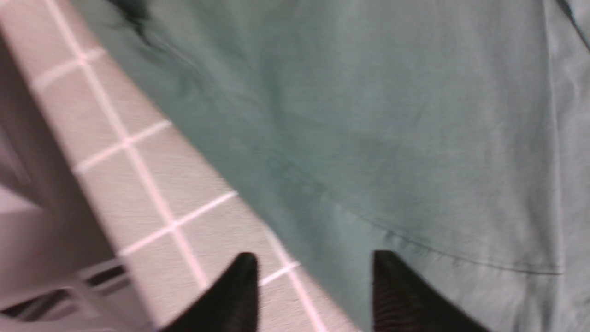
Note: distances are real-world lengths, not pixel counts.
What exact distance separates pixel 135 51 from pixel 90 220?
0.303 feet

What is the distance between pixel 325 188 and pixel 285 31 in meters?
0.084

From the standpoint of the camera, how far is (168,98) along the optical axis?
8.41 inches

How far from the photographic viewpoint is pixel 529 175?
22.8cm

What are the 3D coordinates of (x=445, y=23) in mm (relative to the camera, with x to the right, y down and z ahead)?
(75, -79, 222)

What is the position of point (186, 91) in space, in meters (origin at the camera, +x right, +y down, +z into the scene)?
(-0.060, -0.042, 0.215)

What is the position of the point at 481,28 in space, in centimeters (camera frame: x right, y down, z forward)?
(9.4, -7.7, 22.4)

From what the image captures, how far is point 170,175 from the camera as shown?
0.727 ft

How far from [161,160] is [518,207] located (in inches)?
7.60

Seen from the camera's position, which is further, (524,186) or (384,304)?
(524,186)

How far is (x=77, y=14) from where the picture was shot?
0.218 metres

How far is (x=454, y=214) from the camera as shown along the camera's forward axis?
0.224 meters

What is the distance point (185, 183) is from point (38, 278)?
3.70 inches

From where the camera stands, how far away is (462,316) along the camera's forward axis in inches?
3.24

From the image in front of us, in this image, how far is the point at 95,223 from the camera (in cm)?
22.4

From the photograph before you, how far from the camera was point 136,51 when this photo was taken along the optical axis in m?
0.215

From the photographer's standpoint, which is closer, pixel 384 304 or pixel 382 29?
pixel 384 304

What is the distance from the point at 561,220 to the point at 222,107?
19.2cm

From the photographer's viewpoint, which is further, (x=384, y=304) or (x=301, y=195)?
(x=301, y=195)

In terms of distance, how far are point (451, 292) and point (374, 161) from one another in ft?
0.268

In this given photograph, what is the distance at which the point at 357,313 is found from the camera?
0.228 m
